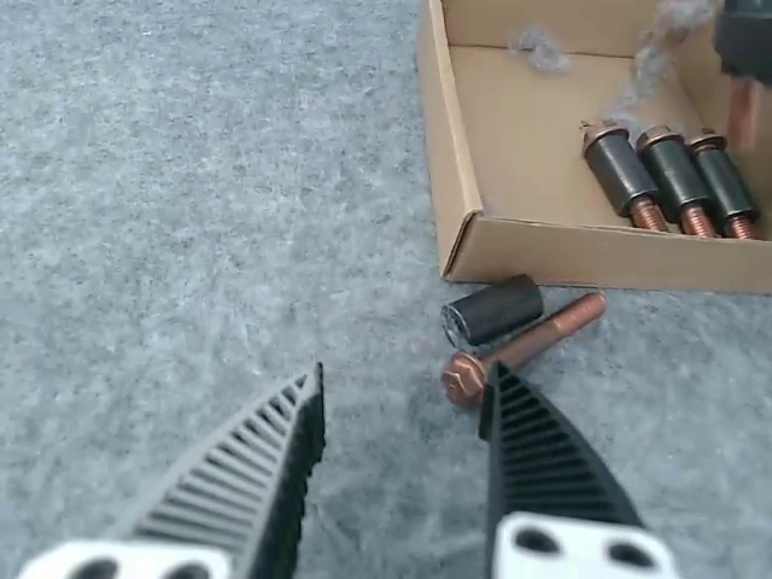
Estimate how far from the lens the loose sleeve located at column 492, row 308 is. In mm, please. 178 millimeters.
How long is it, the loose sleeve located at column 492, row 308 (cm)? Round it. 3 centimeters.
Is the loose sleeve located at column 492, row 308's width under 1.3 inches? Yes.
